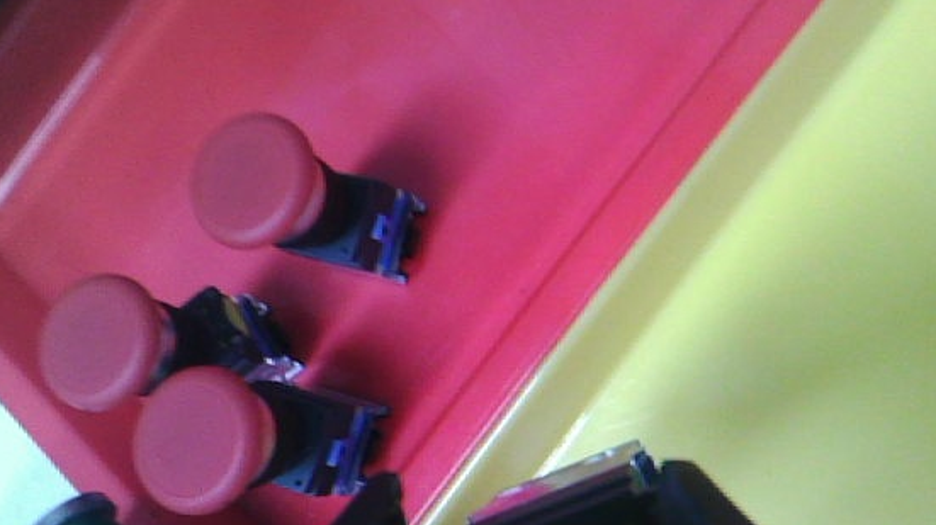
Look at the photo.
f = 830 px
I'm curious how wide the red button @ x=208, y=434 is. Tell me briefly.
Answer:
The red button @ x=208, y=434 measures 0.034m across.
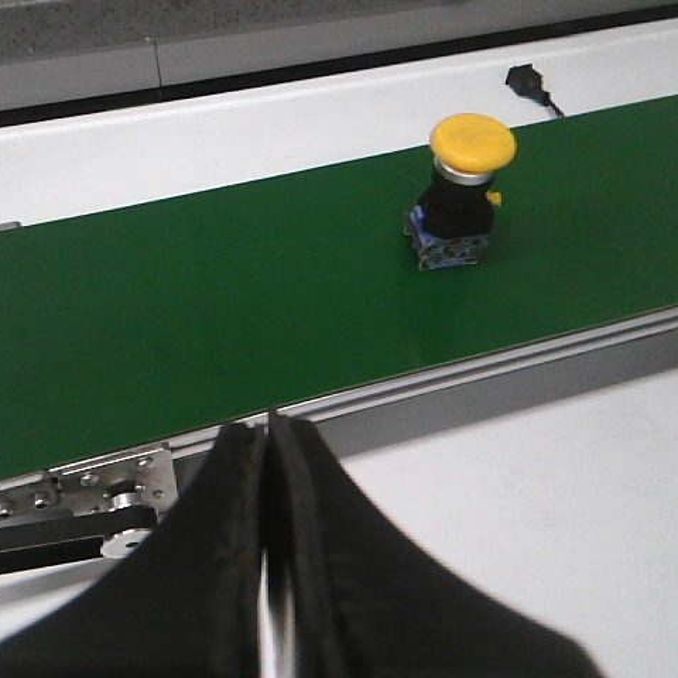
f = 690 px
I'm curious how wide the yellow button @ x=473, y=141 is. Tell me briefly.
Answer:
The yellow button @ x=473, y=141 measures 0.037m across.
